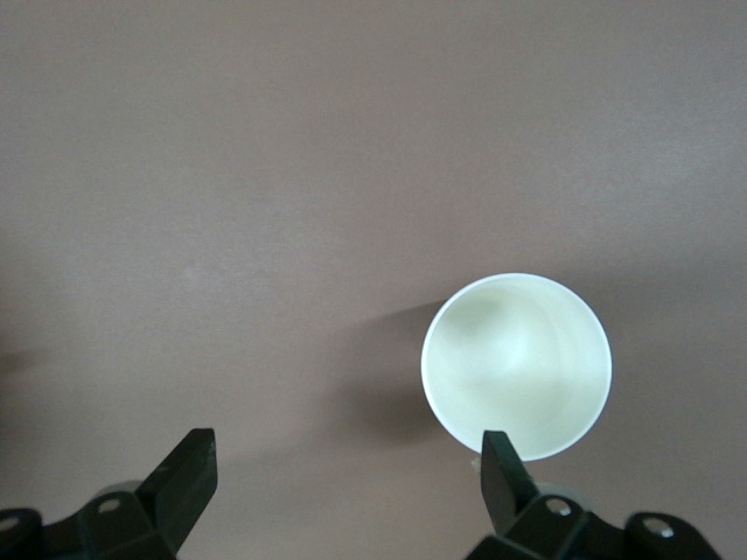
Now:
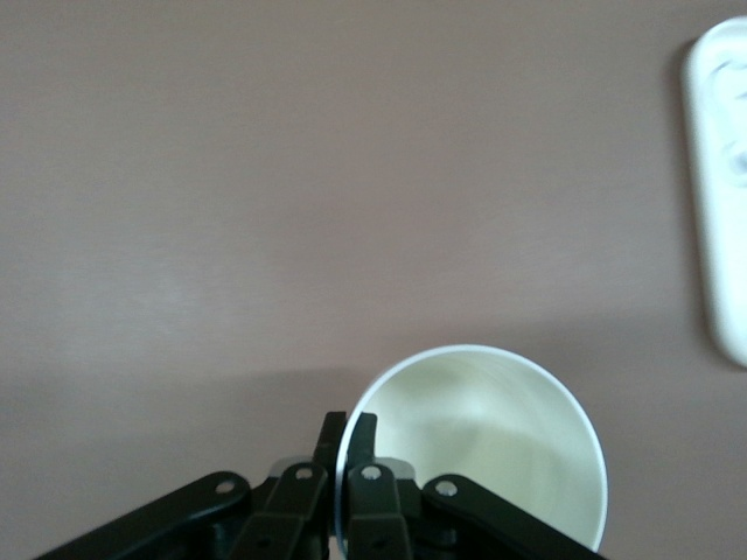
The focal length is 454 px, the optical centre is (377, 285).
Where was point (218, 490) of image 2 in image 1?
on the gripper
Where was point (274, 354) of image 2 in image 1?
[479, 177]
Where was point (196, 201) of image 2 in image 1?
[377, 38]
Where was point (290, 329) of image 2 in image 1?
[490, 151]
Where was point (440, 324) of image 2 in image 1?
[641, 125]
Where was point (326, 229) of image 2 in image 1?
[511, 45]
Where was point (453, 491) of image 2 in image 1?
on the gripper
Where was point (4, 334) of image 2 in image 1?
[220, 195]
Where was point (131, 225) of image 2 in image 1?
[318, 73]
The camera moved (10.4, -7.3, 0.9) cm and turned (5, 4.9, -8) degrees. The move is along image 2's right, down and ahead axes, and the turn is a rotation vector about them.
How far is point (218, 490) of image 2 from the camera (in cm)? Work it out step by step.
Same point in image 1: it moves with the camera, so can't triangulate
Estimated depth ≈ 11.0 cm
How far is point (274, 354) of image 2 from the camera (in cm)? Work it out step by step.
Same point in image 1: (479, 177)
Lens distortion: small
Corrected for the turn = (479, 177) rotated by (-5, -4.9, 8) degrees = (449, 231)
Disparity in x = 449 − 274 = 175 px
Pixels from centre = 449 − 377 = 72 px
Depth = (focal length × move right − pixels from centre × move ahead) ÷ disparity = (454 × 10.4 − 72 × 0.9) ÷ 175 = (4721.6 − 64.8) ÷ 175 = 4656.8 ÷ 175 = 26.6 cm
